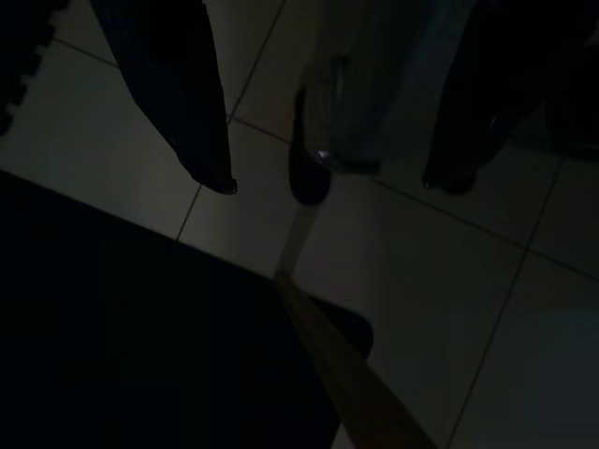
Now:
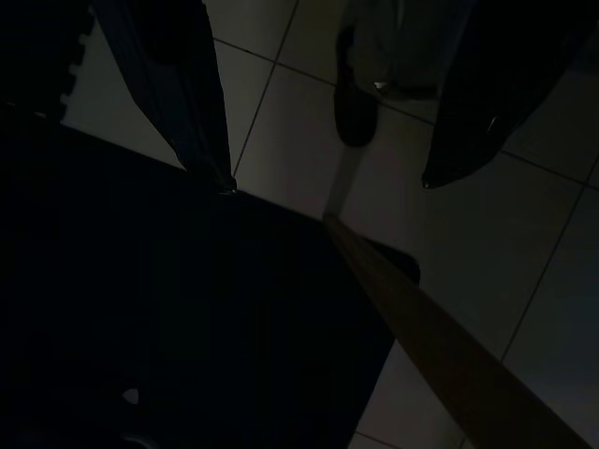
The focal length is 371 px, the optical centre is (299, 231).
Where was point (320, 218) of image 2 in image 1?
[271, 276]
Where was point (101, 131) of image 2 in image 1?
[37, 175]
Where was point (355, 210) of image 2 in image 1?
[307, 269]
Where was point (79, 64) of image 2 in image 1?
[17, 104]
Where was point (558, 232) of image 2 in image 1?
[504, 295]
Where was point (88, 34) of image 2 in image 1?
[32, 74]
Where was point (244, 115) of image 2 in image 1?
hidden
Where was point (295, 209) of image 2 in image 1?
[245, 266]
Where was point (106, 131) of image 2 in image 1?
[42, 176]
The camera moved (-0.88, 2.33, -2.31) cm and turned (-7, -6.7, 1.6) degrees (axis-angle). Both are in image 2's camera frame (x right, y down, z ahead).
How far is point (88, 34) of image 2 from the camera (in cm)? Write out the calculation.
In image 1: (32, 74)
Lens distortion: small
Corrected for the turn = (32, 74) rotated by (7, 6.7, -1.6) degrees = (75, 39)
Disparity in x = 75 - 88 = -13 px
Pixels from centre = 75 - 299 = -224 px
Depth = (focal length × move right - pixels from centre × move ahead) / disparity = (371 × (-0.88) - (-224) × (-2.31)) / (-13) = (-326.48 - 517.44) / (-13) = -843.92 / (-13) = 64.9 cm
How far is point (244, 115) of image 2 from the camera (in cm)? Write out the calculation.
In image 1: hidden, so can't triangulate
Estimated depth ≈ 66.3 cm
